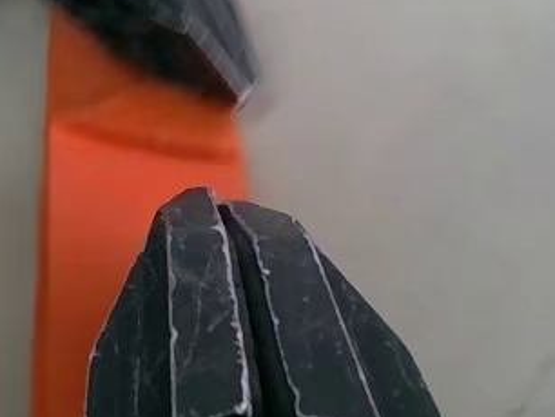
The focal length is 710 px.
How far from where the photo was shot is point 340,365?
66mm

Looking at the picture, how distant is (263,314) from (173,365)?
1.1cm

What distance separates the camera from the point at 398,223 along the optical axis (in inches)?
5.51

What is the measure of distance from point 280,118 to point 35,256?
5.8cm

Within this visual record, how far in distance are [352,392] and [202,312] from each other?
1.5 cm

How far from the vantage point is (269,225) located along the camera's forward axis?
81 millimetres

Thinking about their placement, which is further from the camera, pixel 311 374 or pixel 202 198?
pixel 202 198

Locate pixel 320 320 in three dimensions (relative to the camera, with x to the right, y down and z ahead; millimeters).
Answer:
(4, 10, 70)

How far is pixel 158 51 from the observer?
140mm

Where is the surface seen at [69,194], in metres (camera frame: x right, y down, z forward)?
(-0.036, -0.002, 0.121)

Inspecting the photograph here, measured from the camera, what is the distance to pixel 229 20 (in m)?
0.144

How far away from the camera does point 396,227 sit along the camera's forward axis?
139mm

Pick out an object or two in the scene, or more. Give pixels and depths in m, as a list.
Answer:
- paper (120, 155): 0.125 m

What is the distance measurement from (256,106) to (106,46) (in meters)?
0.034

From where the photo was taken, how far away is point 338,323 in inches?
2.76

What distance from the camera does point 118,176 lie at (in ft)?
0.405
